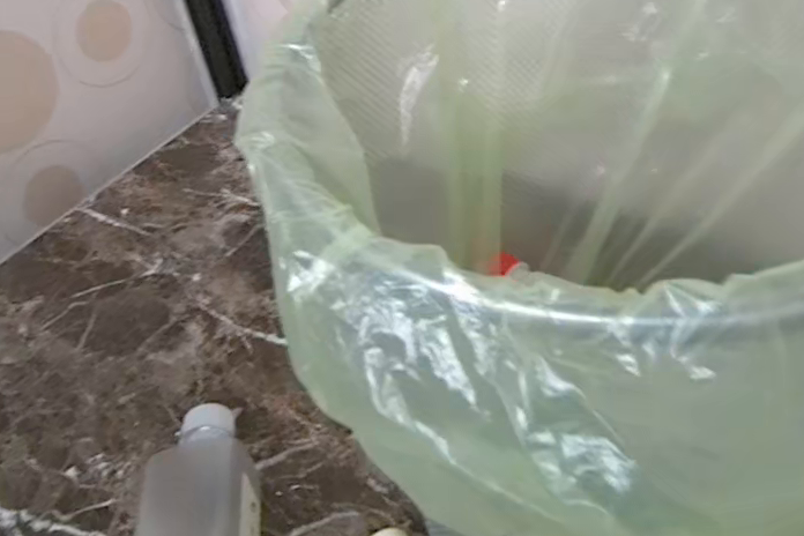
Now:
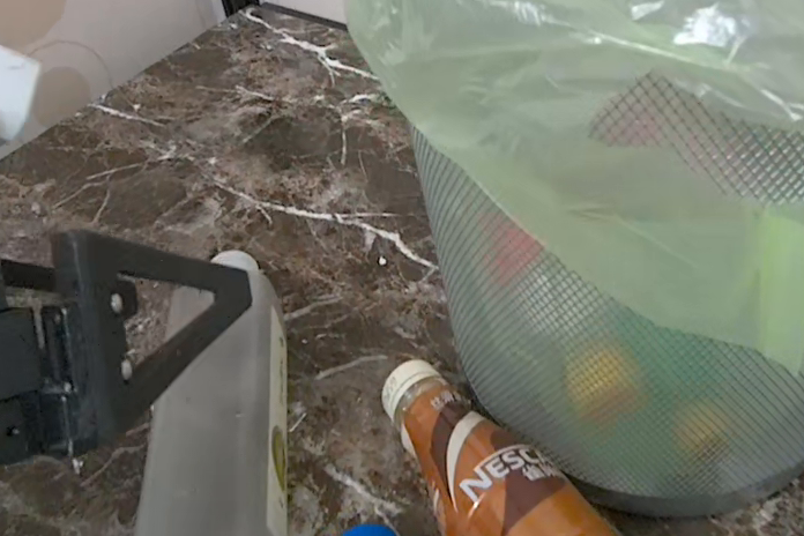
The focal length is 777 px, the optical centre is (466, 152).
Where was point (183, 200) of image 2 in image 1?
[165, 324]
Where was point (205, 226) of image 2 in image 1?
[186, 356]
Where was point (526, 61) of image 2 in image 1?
[433, 459]
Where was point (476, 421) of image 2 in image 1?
out of view
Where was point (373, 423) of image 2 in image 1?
out of view
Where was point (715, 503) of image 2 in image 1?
out of view
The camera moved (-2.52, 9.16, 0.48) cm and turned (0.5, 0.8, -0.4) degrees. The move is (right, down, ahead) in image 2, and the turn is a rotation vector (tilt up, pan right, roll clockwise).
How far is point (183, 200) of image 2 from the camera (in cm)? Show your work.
Same point in image 1: (165, 324)
Lens distortion: small, but non-square pixels can throw off triangulation
Estimated depth: about 57.8 cm
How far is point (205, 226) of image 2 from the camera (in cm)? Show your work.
Same point in image 1: (186, 356)
Lens distortion: small, but non-square pixels can throw off triangulation
Estimated depth: about 55.2 cm
